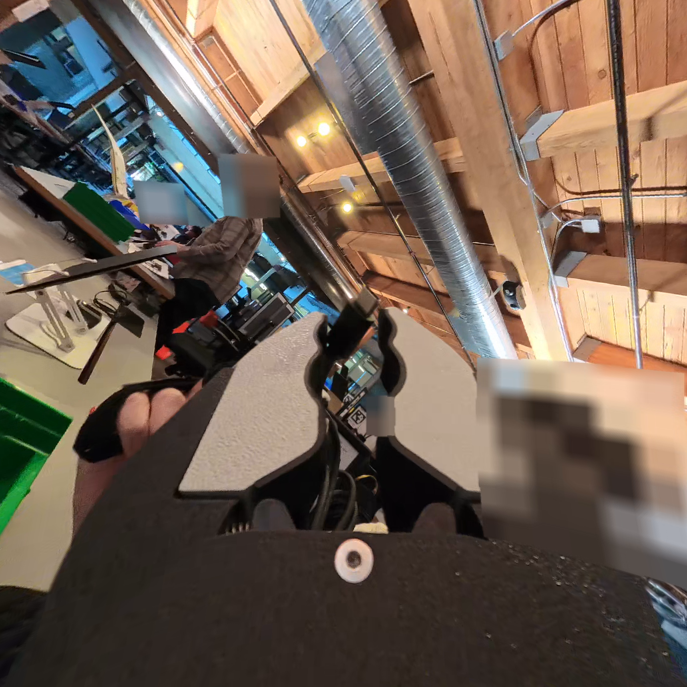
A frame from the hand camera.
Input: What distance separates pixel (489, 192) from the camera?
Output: approximately 2.34 metres
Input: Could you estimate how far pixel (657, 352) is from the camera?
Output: approximately 3.02 metres
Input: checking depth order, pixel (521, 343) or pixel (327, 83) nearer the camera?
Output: pixel (327, 83)
